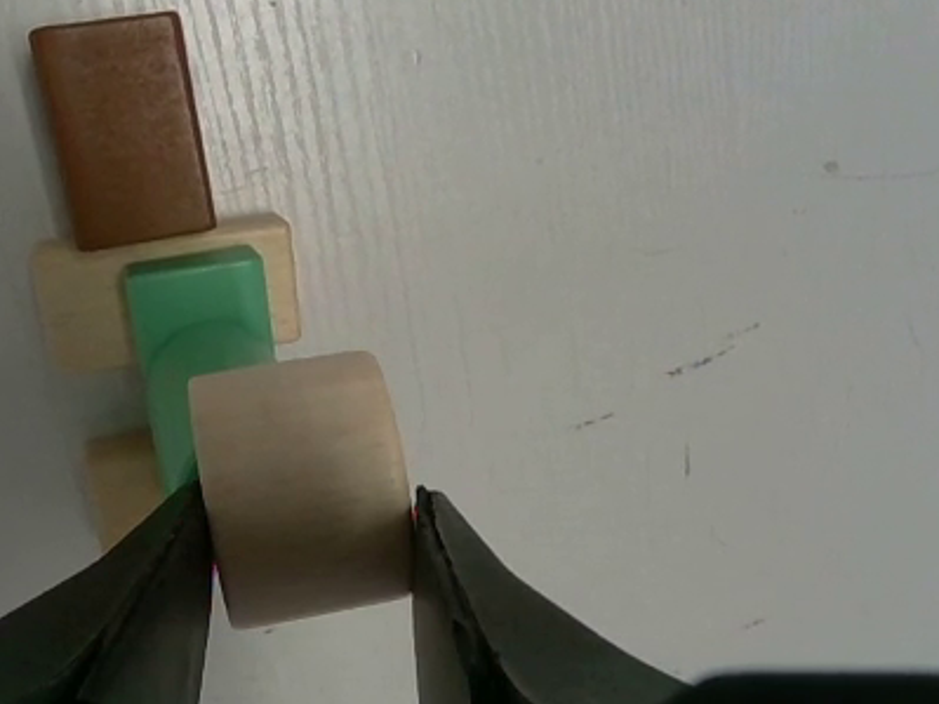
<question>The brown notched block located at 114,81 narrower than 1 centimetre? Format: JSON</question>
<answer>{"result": false}</answer>
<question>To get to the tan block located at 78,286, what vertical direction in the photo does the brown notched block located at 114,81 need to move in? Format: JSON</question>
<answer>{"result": "down"}</answer>
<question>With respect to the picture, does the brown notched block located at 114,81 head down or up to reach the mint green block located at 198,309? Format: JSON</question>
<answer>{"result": "down"}</answer>
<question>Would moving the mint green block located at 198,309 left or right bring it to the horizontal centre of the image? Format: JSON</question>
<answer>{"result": "right"}</answer>
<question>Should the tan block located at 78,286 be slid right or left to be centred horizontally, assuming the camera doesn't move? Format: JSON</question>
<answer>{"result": "right"}</answer>
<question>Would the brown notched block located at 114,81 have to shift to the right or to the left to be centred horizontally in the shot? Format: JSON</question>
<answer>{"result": "right"}</answer>
